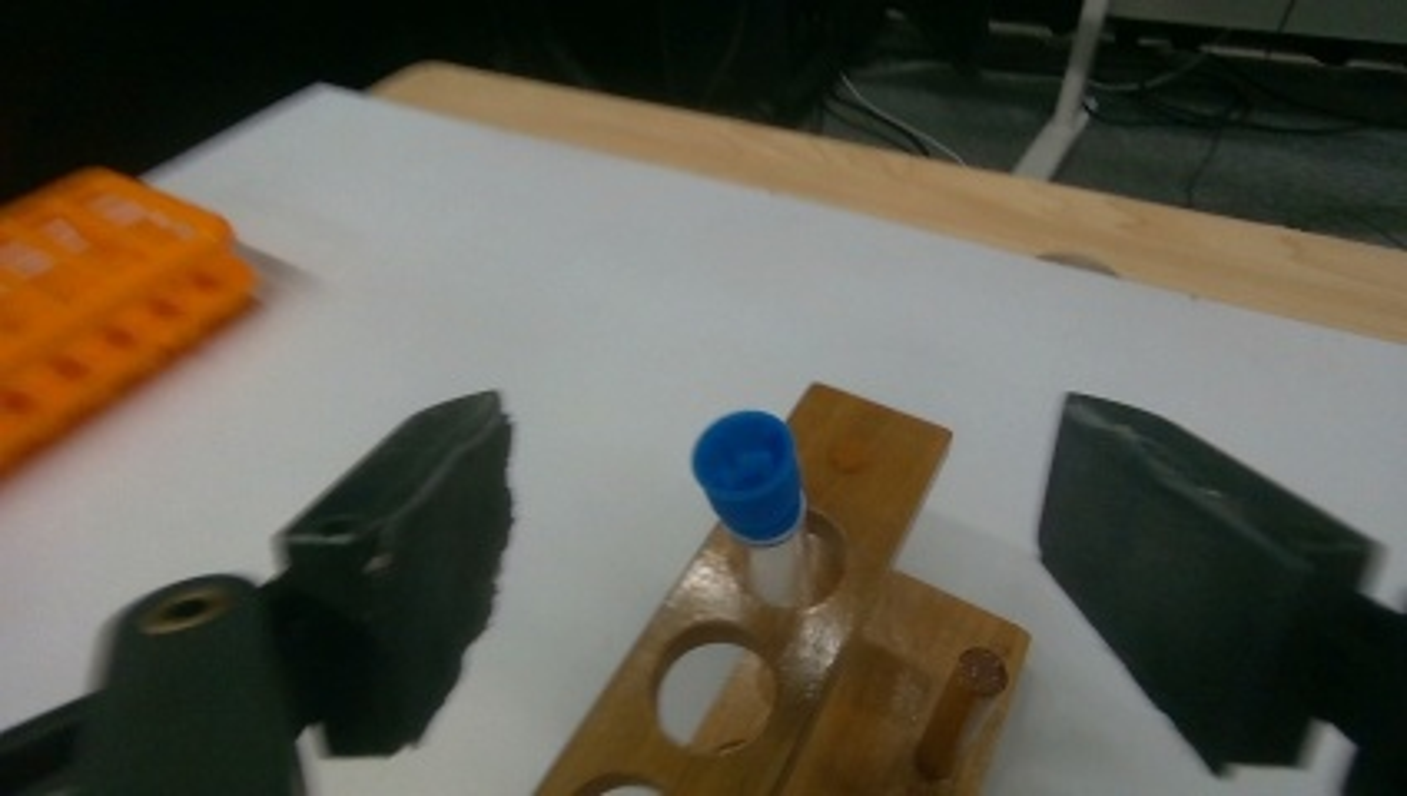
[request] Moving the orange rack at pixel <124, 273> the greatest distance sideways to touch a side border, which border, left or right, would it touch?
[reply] right
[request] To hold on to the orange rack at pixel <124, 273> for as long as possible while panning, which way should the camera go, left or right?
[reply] left
